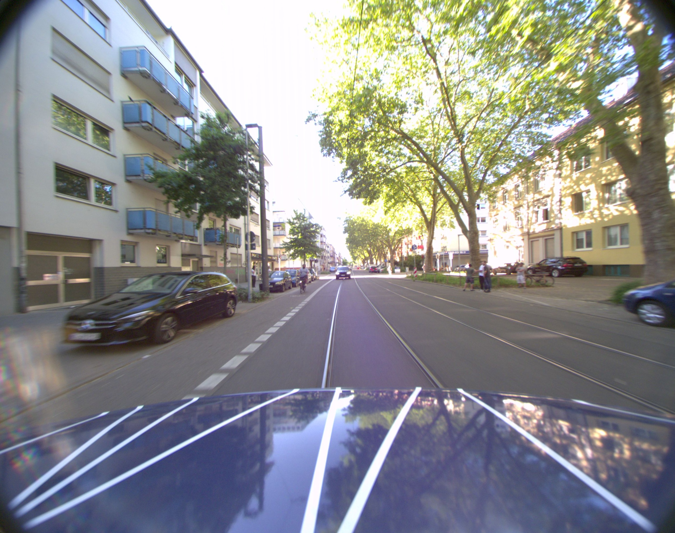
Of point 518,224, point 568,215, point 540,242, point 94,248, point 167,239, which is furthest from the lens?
point 518,224

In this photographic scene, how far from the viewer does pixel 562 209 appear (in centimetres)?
2275

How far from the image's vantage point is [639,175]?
7.59m

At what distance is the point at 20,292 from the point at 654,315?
1885 centimetres

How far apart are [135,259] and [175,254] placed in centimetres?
275

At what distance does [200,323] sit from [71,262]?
336 inches

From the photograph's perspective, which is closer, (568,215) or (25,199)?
(25,199)

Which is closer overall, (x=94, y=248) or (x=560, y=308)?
(x=560, y=308)

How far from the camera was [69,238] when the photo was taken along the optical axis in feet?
32.3

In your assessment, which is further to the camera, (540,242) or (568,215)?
(540,242)

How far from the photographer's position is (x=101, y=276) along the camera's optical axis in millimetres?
11125

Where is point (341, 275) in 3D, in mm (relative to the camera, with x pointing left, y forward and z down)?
(-377, 31681, 865)

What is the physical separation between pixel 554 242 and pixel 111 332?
32879mm

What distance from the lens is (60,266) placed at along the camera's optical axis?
32.3 ft

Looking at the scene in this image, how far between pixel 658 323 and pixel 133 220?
19638 mm

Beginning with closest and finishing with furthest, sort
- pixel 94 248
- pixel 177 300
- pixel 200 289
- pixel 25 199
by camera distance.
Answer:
pixel 177 300 < pixel 200 289 < pixel 25 199 < pixel 94 248

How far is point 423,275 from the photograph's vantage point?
2776 centimetres

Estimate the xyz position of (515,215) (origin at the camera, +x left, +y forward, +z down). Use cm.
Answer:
(-2185, 2926, -667)

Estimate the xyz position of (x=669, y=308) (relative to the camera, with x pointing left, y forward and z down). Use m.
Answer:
(-7.36, 5.28, 0.87)

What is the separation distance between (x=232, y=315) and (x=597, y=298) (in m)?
14.5

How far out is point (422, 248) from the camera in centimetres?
6851

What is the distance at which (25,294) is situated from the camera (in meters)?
8.39

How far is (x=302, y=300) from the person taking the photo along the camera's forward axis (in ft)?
41.8
